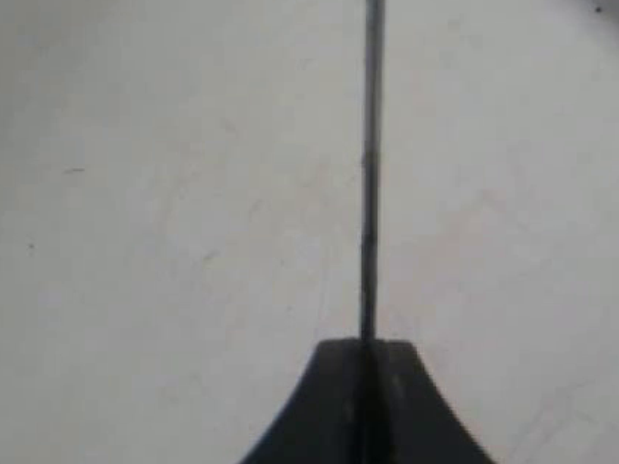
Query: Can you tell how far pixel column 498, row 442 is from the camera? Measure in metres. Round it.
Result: ~0.22 metres
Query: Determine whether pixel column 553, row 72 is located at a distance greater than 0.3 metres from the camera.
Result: No
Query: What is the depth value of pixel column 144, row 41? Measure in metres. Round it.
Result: ~0.21 metres
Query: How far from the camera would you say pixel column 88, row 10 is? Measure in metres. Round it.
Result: ~0.21 metres
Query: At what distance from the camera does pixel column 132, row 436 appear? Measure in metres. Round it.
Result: ~0.22 metres
